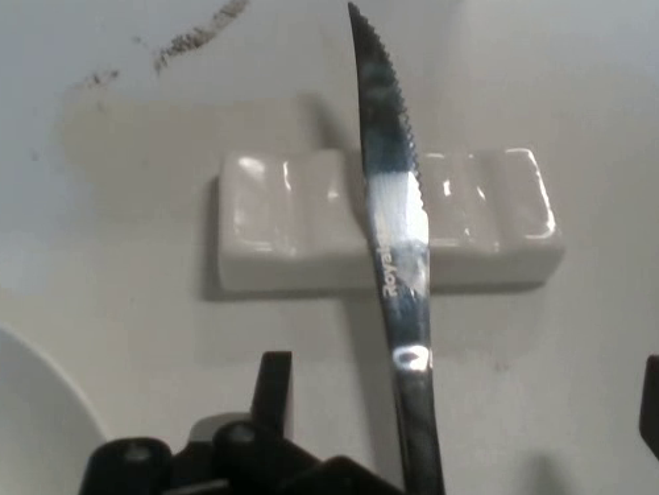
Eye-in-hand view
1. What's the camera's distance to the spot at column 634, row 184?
Approx. 27.5 cm
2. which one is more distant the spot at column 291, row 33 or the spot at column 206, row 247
The spot at column 291, row 33
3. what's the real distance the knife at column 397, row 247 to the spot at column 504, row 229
Approx. 3.4 cm
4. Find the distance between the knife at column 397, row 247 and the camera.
Approx. 22.7 cm
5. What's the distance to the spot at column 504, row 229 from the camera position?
Approx. 23.7 cm
